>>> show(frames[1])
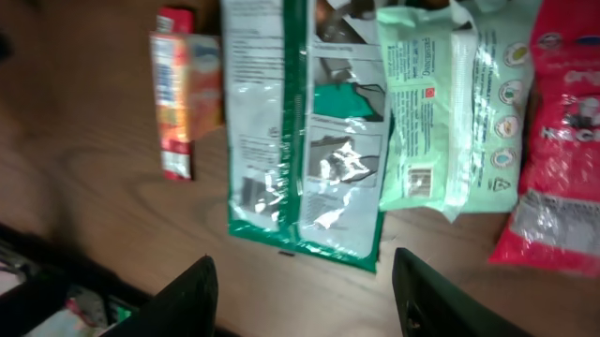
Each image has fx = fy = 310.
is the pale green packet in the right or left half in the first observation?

right

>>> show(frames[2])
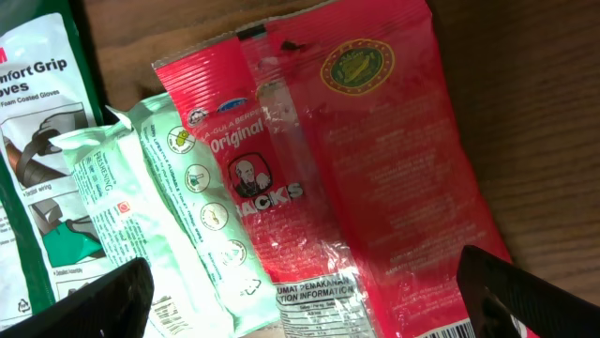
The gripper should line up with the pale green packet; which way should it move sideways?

left

